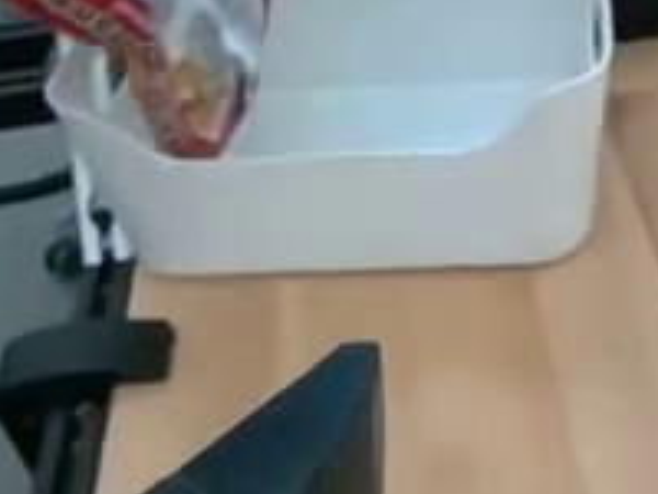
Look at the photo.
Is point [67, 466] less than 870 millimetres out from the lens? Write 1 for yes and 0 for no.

1

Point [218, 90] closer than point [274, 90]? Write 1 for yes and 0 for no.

1

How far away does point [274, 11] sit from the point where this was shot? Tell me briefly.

Close to 473 millimetres.

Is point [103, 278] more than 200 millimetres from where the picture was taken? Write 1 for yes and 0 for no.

1

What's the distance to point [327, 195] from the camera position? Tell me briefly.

381 millimetres or so.

